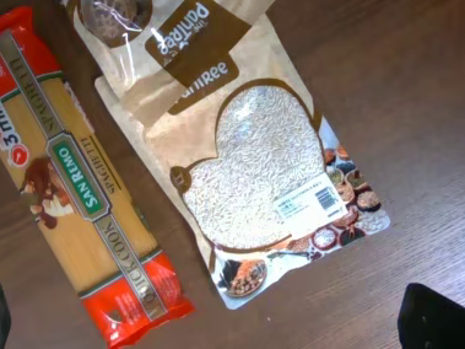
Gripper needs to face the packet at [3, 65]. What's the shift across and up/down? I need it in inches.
Shift 7 inches left and 0 inches up.

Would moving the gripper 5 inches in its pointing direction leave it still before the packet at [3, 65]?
Yes.

